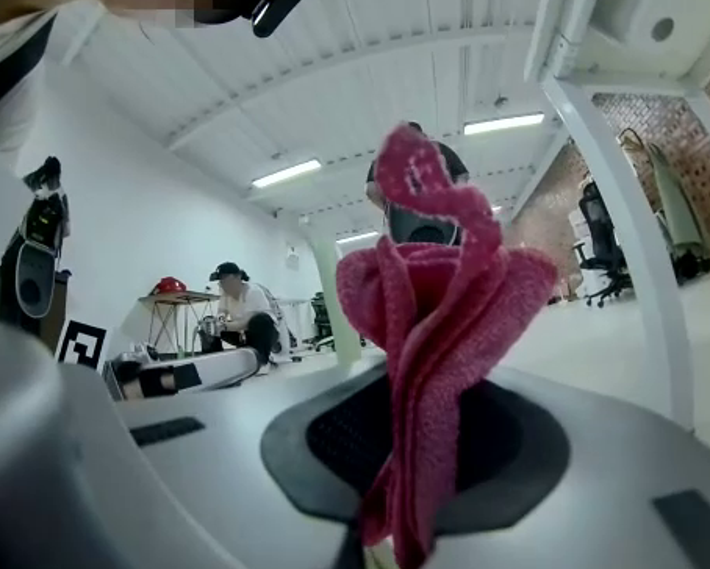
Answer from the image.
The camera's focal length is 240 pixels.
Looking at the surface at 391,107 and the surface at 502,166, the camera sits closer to the surface at 391,107.
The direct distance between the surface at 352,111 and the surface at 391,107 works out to 0.53 metres.
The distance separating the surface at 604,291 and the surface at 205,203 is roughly 5.40 metres.
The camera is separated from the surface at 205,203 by 3.57 metres.
